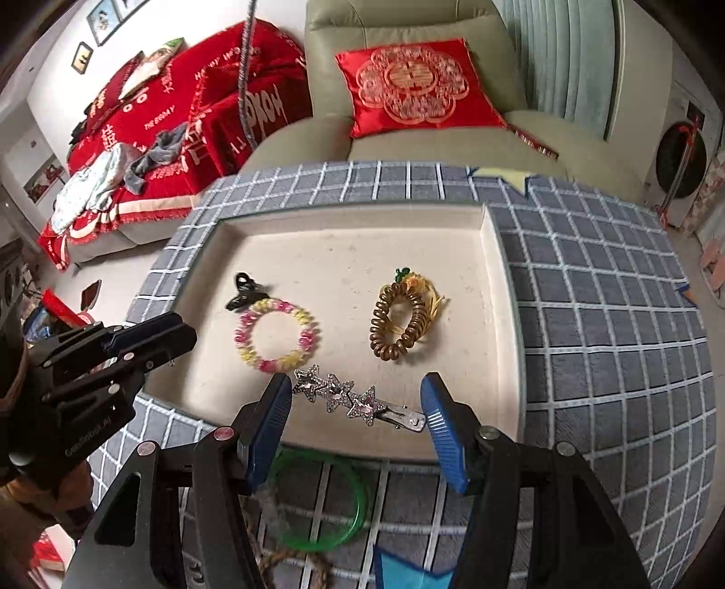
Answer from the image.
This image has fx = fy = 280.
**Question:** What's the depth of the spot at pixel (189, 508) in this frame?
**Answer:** 155 mm

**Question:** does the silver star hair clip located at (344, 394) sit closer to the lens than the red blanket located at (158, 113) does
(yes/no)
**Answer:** Yes

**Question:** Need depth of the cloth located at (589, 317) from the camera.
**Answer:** 181 mm

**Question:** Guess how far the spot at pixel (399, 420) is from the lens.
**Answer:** 113 mm

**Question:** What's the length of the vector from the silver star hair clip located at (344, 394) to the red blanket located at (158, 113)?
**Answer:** 1870 mm

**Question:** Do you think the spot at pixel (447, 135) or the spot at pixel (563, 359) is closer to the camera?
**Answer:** The spot at pixel (563, 359)

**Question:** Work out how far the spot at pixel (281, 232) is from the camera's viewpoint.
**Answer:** 292 mm

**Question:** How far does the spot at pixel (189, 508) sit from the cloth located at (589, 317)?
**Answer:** 377 mm

